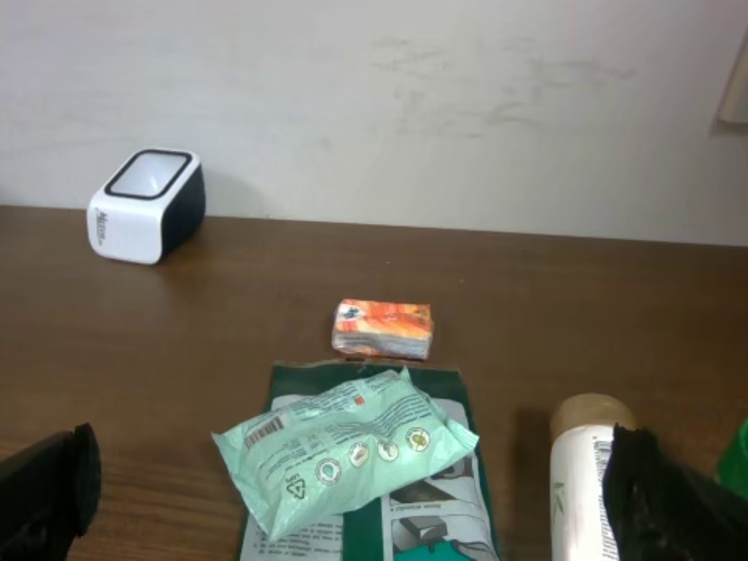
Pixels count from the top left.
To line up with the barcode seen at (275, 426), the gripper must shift left.
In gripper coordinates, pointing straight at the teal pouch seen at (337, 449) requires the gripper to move down.
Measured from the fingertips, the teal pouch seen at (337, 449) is 0.172 m away.
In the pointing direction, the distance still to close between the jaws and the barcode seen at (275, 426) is 0.148 m.
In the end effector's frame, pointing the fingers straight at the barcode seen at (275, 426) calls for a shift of 0.036 m to the left and 0.119 m down.
